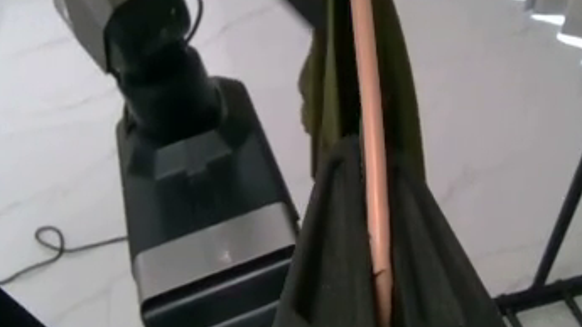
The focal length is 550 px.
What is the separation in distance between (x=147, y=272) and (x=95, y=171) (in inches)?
48.75

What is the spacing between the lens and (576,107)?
5.433ft

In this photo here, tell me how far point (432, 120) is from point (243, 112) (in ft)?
3.888

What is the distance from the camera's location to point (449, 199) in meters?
1.444

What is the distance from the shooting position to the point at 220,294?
1.505 feet

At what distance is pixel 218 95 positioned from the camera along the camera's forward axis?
0.592 m

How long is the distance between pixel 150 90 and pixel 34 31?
203.4cm

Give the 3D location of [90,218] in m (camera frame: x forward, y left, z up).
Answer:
(1.495, 0.539, -0.147)

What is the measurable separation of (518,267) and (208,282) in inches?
40.90

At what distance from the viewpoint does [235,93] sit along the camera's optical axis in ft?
2.001

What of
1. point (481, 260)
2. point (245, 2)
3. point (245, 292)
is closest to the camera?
point (245, 292)

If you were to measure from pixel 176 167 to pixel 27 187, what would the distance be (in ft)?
4.128

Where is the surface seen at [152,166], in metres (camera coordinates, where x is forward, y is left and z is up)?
(0.558, 0.138, -0.002)

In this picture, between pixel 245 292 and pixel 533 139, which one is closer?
pixel 245 292

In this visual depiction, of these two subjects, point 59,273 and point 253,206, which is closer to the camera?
point 253,206

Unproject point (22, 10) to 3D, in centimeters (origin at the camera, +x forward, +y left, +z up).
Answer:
(243.1, 116.7, 66.8)

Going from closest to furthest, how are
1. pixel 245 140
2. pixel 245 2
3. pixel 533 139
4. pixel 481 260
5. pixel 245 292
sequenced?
1. pixel 245 292
2. pixel 245 140
3. pixel 481 260
4. pixel 533 139
5. pixel 245 2

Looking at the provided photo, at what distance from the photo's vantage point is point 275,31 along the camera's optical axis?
2062 mm

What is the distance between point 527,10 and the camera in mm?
2054

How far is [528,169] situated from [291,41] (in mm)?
957

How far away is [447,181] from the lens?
149.8cm

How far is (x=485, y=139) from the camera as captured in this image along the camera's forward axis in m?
1.596

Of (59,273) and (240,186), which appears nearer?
(240,186)
